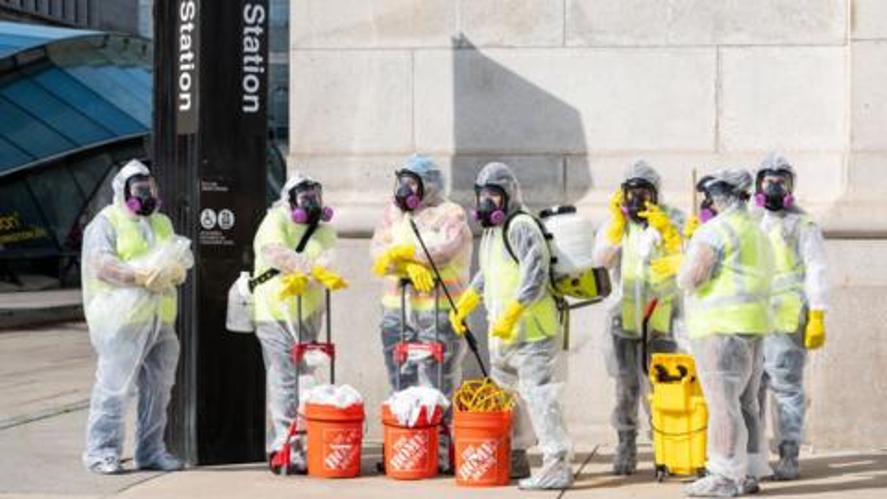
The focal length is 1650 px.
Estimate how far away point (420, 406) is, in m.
10.039
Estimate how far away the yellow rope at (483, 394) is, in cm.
990.2
